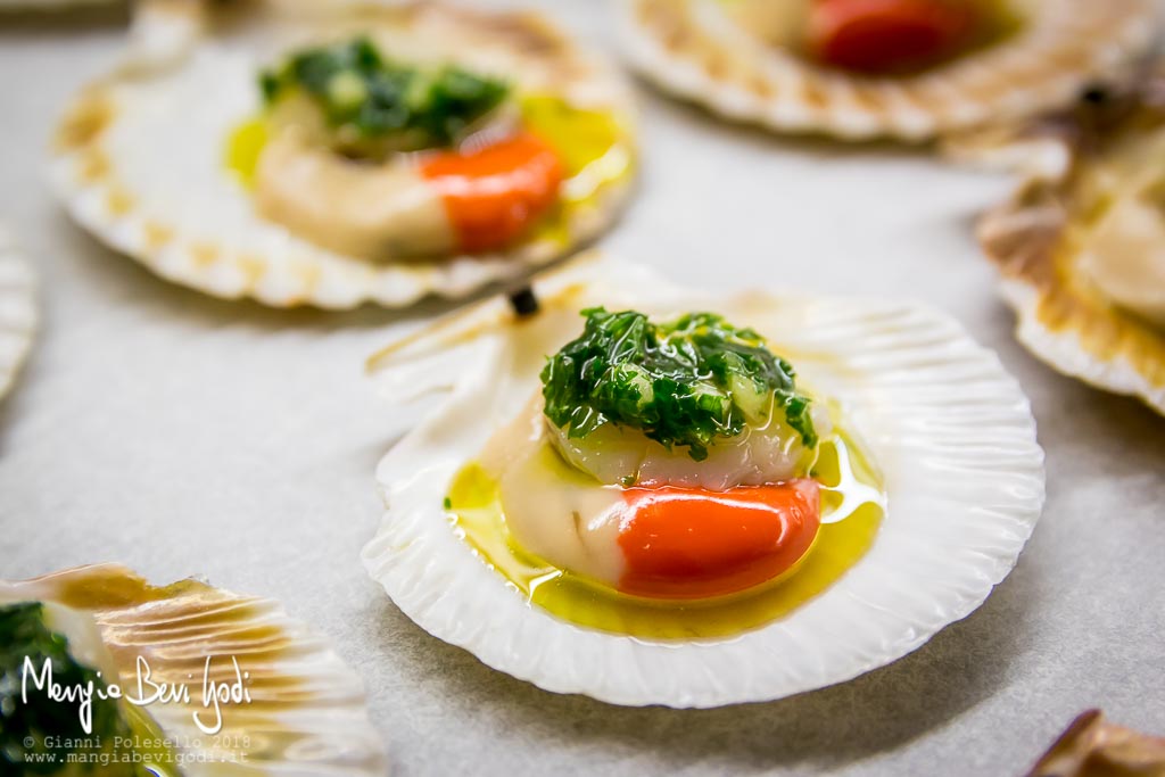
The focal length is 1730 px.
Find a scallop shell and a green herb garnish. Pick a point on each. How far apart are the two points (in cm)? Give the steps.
Scallop shell: at (820, 643), depth ≈ 25.7 cm
Green herb garnish: at (670, 380), depth ≈ 27.3 cm
Difference in the image plane ≈ 4.5 cm
Depth difference = 27.3 - 25.7 = 1.6 cm
Total distance = √(difference in the image plane² + depth difference²) = √(4.5² + 1.6²) = 4.8 cm
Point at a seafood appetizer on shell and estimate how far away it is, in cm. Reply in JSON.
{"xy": [699, 487], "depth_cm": 27.4}
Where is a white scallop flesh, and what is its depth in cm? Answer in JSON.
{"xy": [677, 462], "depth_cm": 27.5}
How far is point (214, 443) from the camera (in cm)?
31.7
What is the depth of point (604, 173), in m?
0.37
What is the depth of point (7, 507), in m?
0.30
